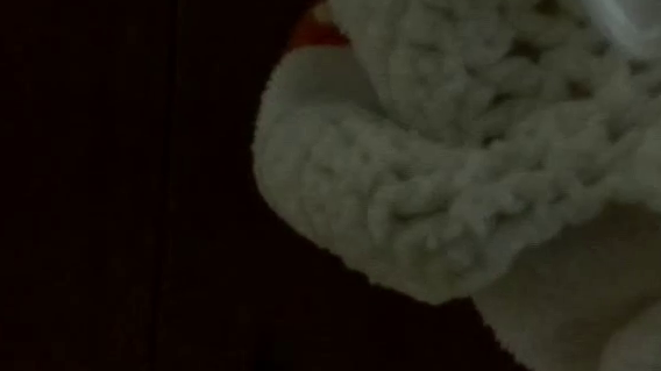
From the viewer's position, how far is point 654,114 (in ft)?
0.466

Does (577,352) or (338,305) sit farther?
(338,305)

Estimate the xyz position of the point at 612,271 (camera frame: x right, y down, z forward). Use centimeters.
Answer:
(5.2, 1.6, 15.3)

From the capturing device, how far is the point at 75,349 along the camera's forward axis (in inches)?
10.38

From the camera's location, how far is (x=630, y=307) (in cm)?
15.7

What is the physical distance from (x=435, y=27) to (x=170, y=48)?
4.03 inches

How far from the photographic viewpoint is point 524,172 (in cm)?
14.7

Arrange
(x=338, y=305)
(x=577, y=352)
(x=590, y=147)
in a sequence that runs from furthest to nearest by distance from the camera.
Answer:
(x=338, y=305), (x=577, y=352), (x=590, y=147)

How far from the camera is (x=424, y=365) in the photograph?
23.4 centimetres

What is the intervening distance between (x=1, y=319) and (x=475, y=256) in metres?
0.176

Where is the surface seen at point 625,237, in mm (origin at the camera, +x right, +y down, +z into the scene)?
(52, 9, 149)

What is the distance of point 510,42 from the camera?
0.151 metres

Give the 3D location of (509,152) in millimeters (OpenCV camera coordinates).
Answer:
(31, -6, 149)

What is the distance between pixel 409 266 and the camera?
0.511 ft

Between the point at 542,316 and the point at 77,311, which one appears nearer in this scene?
the point at 542,316

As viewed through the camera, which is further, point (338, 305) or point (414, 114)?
point (338, 305)

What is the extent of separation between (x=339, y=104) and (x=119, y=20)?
3.66 inches

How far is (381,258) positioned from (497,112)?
0.112 feet

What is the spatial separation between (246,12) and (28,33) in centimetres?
6.4

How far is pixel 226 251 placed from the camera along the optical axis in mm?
243

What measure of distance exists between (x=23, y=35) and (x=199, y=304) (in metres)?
0.089

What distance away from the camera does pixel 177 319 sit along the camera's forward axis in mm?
252

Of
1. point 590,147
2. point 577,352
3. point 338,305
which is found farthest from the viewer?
point 338,305
